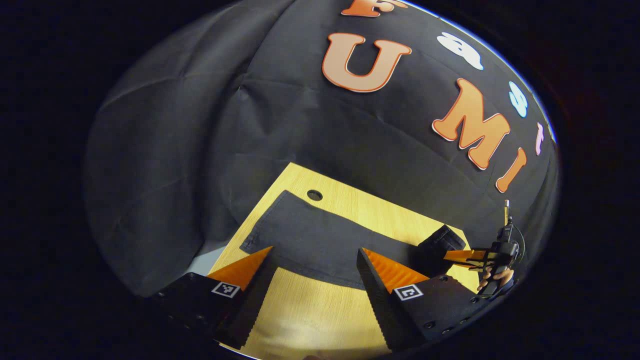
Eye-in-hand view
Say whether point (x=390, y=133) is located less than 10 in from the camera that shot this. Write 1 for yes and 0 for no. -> 0
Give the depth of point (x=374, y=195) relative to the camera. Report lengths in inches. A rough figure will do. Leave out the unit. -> 27
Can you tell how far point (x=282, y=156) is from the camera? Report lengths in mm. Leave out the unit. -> 736
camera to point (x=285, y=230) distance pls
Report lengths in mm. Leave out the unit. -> 386
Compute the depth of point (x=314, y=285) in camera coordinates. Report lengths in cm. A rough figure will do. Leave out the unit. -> 28
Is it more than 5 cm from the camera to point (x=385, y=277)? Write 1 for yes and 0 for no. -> 1
